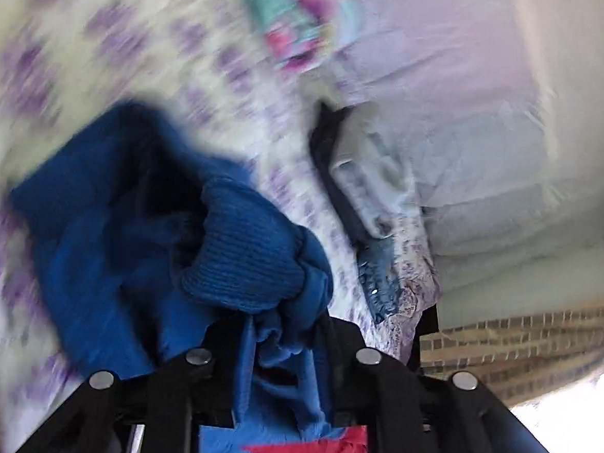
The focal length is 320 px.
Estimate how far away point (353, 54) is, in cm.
78.2
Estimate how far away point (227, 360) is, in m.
0.08
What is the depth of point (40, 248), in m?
0.11
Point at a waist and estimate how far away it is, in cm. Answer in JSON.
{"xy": [235, 251], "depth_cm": 9.5}
